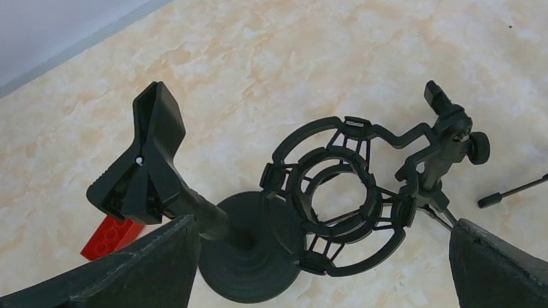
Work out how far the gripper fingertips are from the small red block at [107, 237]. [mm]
It's 357 millimetres.
